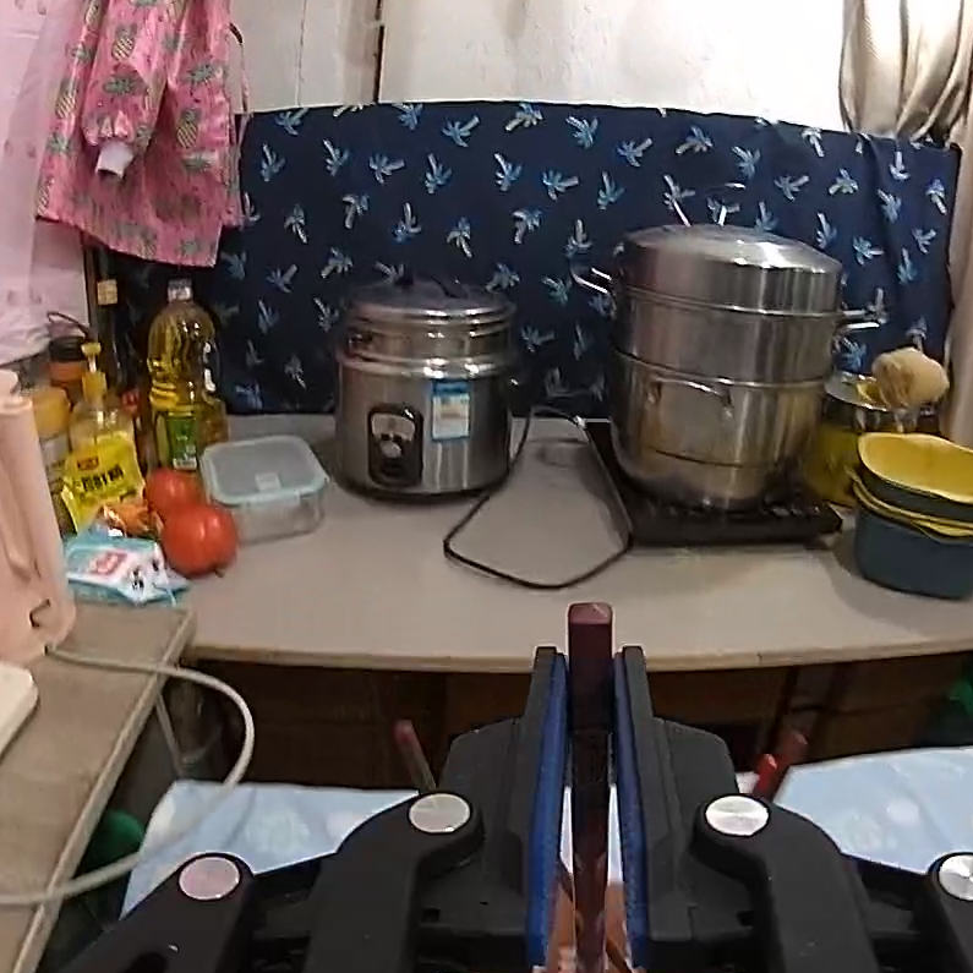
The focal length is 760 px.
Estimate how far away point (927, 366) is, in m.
1.002
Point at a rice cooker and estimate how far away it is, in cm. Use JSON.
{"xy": [427, 393], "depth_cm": 90.0}
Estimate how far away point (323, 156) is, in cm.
103.3
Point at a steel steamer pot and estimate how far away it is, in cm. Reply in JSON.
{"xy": [728, 362], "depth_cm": 84.0}
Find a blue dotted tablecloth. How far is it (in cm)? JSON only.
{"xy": [906, 803], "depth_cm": 56.7}
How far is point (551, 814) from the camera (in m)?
0.083
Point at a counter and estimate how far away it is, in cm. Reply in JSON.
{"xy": [710, 607], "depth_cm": 80.3}
